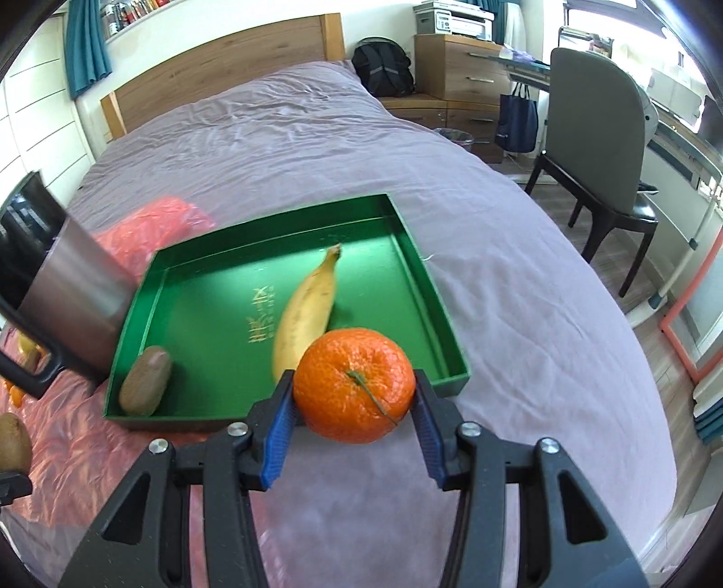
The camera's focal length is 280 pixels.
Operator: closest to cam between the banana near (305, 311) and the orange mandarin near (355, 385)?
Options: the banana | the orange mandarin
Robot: the orange mandarin
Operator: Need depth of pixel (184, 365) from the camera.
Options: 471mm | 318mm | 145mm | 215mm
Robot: 215mm
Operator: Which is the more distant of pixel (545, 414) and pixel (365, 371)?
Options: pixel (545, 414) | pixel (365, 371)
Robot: pixel (545, 414)
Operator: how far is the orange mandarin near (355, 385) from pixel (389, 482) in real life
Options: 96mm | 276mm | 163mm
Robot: 96mm
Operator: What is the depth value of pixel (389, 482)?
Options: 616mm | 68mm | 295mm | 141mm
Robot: 141mm
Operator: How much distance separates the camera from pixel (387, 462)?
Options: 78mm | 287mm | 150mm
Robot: 150mm
